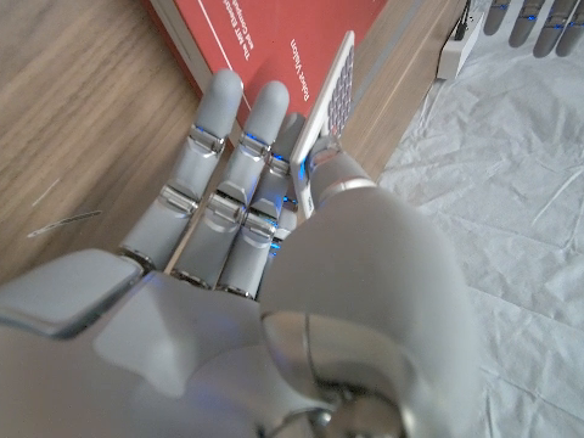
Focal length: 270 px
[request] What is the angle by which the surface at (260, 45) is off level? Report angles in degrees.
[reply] 1 deg
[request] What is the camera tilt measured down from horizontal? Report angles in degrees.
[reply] 28 deg
